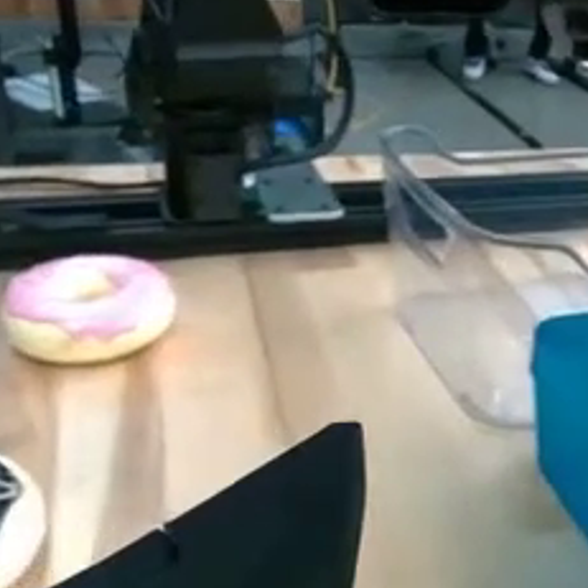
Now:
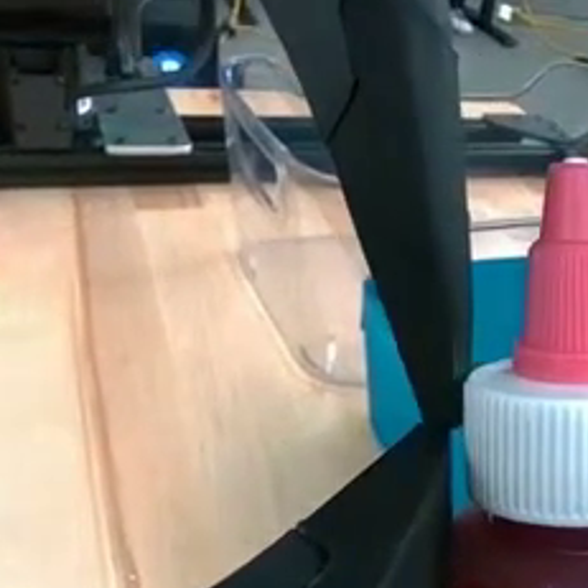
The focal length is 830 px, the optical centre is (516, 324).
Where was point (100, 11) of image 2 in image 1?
[269, 95]
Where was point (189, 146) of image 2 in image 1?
[342, 211]
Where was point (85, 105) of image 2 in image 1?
[249, 179]
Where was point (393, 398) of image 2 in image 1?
[564, 437]
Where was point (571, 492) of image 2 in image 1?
moved
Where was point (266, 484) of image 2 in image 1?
[449, 520]
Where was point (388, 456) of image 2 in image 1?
on the gripper
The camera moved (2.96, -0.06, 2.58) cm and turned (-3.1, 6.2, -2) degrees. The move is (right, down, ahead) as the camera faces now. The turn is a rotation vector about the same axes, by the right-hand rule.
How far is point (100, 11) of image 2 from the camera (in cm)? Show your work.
Match in image 1: (269, 95)
Lens distortion: small
Without the rotation = (269, 95) rotated by (3.1, -6.2, 2) degrees = (172, 25)
Parallax in x = 172 - 100 = 72 px
Pixels from centre = 172 - 516 = -344 px
Depth = (focal length * move right - pixels from centre * move ahead) / parallax = (830 * 2.96 - (-344) * 2.58) / 72 = (2456.8 - (-887.52)) / 72 = 3344.32 / 72 = 46.4 cm
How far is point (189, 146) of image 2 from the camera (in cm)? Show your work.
Match in image 1: (342, 211)
Lens distortion: small
Without the rotation = (342, 211) rotated by (3.1, -6.2, 2) degrees = (249, 153)
Parallax in x = 249 - 189 = 60 px
Pixels from centre = 249 - 516 = -267 px
Depth = (focal length * move right - pixels from centre * move ahead) / parallax = (830 * 2.96 - (-267) * 2.58) / 60 = (2456.8 - (-688.86)) / 60 = 3145.66 / 60 = 52.4 cm
